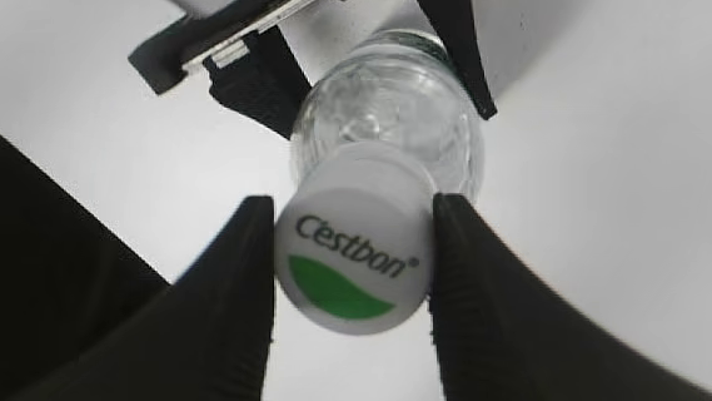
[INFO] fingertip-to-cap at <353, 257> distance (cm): 1.7
